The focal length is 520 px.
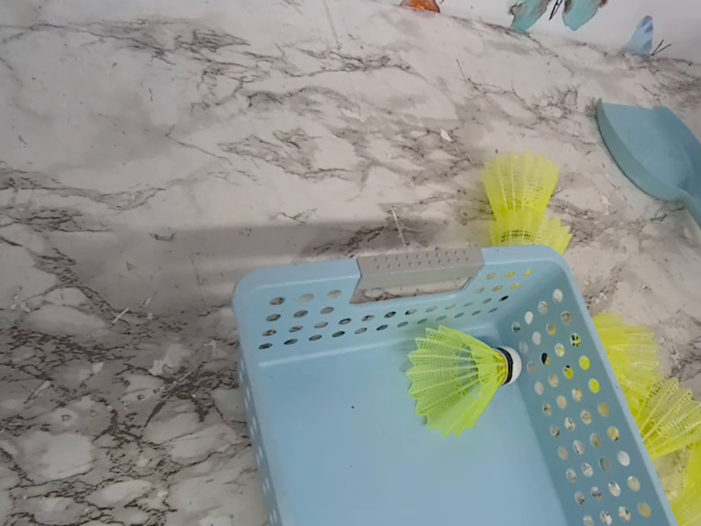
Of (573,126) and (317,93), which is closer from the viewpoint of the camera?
(317,93)

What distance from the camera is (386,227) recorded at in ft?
1.311

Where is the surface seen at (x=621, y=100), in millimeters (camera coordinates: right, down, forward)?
(317, -174, 594)

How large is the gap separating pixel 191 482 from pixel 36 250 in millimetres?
146

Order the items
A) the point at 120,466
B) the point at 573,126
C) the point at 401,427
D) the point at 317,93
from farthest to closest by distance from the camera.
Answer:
the point at 573,126
the point at 317,93
the point at 401,427
the point at 120,466

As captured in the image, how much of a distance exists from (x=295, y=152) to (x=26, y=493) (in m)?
0.254

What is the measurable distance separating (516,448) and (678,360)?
0.689 ft

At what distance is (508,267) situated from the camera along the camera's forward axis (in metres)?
0.313

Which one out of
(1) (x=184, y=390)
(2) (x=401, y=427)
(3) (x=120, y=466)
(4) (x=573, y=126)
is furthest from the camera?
(4) (x=573, y=126)

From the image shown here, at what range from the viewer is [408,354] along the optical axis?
1.105 ft

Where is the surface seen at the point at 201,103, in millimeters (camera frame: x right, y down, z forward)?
(-97, -99, 402)

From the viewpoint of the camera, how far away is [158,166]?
0.366 meters

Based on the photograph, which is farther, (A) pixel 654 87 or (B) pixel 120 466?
(A) pixel 654 87

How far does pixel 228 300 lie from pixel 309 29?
248 millimetres

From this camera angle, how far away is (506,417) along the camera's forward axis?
1.131 ft

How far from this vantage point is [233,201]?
14.58 inches

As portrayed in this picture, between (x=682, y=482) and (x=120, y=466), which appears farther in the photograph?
(x=682, y=482)

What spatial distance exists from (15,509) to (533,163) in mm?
380

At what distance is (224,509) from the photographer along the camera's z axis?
0.276 m

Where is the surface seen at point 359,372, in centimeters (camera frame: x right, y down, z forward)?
(0.8, 6.7, 33.4)

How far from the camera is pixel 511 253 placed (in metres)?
0.312

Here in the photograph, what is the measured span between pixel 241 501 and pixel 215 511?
1.4 centimetres

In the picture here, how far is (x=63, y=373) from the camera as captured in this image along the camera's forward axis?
290 millimetres
